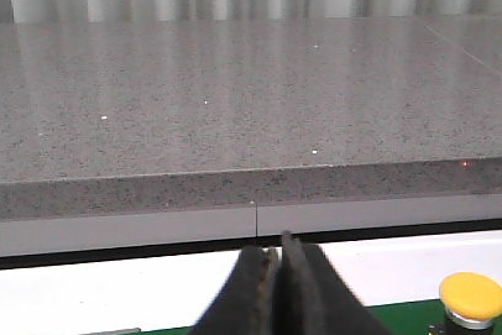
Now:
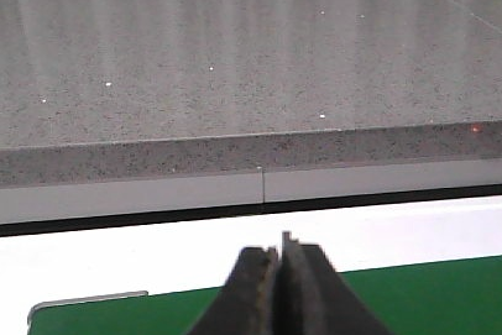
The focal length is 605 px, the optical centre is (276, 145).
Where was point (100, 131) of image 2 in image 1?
[96, 165]
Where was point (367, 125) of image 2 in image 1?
[358, 161]
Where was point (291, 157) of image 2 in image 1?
[283, 192]
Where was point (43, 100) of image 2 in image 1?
[40, 134]
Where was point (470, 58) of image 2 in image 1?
[459, 94]
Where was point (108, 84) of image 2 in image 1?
[104, 118]
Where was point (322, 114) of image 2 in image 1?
[314, 149]
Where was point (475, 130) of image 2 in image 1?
[464, 166]
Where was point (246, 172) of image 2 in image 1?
[239, 206]
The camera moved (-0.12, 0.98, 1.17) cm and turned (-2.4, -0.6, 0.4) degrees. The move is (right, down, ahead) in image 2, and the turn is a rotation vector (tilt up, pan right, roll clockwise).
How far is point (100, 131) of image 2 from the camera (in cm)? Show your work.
Match in image 1: (96, 165)
Lens distortion: small
Without the rotation = (96, 165) rotated by (2.4, 0.6, -0.4) degrees = (103, 141)
Disparity in y = 141 - 131 = 10 px
Pixels from centre = 141 - 145 = -4 px
Depth = (focal length × move down - pixels from centre × move ahead) / disparity = (605 × 0.98 - (-4) × 1.17) / 10 = (592.9 - (-4.68)) / 10 = 597.58 / 10 = 59.8 cm
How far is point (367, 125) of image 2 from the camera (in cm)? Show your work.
Match in image 1: (358, 161)
Lens distortion: small
Without the rotation = (358, 161) rotated by (2.4, 0.6, -0.4) degrees = (364, 135)
Disparity in y = 135 - 125 = 10 px
Pixels from centre = 135 - 145 = -10 px
Depth = (focal length × move down - pixels from centre × move ahead) / disparity = (605 × 0.98 - (-10) × 1.17) / 10 = (592.9 - (-11.7)) / 10 = 604.6 / 10 = 60.5 cm
